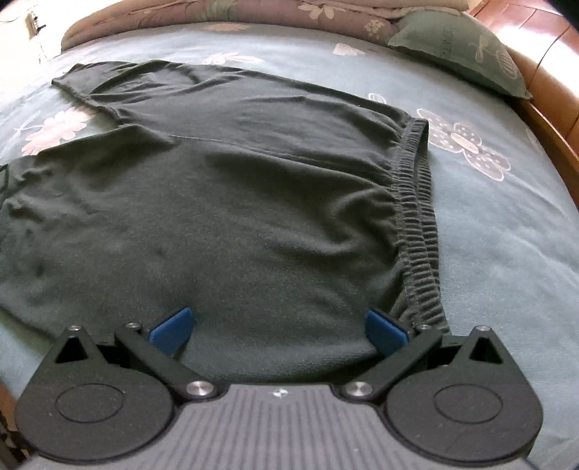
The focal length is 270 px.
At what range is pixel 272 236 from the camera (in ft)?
0.56

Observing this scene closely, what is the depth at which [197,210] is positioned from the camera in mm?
180

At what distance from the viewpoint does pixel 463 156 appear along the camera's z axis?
26.6 centimetres

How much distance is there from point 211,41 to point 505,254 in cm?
67.3

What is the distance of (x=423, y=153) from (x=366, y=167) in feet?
0.31

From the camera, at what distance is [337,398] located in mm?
55

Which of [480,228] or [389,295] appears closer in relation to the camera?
[389,295]

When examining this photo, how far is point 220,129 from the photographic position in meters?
0.23

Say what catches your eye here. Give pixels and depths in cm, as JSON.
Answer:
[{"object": "ribbed waistband", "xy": [416, 224], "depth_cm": 17.0}, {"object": "dark trousers", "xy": [224, 217], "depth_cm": 17.9}]

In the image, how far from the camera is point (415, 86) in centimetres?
38.8

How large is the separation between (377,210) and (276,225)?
0.07m

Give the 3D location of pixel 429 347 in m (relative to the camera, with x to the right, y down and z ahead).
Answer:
(0.047, 0.032, 0.073)

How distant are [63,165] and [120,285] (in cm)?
17.5

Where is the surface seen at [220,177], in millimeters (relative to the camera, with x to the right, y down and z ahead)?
(-47, -55, 197)

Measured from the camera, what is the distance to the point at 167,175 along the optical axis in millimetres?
199

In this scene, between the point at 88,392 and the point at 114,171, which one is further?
the point at 114,171

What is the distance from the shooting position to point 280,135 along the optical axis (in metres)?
0.23
